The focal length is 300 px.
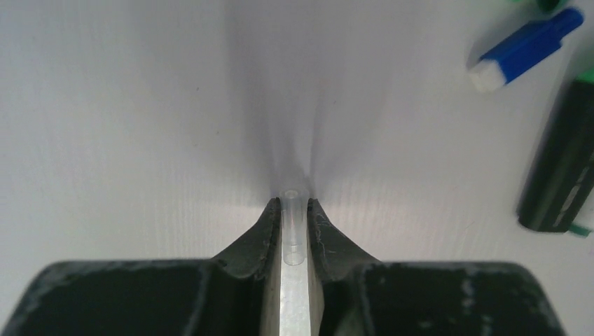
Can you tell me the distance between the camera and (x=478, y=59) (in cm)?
12.6

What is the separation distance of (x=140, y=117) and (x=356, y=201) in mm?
109

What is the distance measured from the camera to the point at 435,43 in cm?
12.4

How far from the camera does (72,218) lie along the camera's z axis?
0.504 feet

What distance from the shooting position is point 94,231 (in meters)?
0.157

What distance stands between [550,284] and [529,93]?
0.392 feet

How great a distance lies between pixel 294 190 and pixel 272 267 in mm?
74

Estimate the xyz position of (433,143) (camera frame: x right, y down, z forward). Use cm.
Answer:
(6.4, -1.2, 14.1)

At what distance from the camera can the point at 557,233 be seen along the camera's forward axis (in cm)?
14.9

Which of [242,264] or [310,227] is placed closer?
[242,264]

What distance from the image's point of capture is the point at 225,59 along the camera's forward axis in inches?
4.92

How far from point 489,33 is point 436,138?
47 millimetres

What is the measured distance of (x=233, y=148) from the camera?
5.53 inches

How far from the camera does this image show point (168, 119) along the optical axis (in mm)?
134

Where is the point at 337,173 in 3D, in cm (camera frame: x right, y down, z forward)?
(1.9, 0.2, 14.6)

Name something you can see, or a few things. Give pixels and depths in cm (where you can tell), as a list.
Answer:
- marker (557, 174): 13.7 cm
- clear cap (294, 234)
- table (139, 105): 13.2 cm
- blue cap (527, 47): 11.5 cm

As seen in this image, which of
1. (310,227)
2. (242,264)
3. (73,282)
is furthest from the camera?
(310,227)

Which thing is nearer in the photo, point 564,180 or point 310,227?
point 310,227
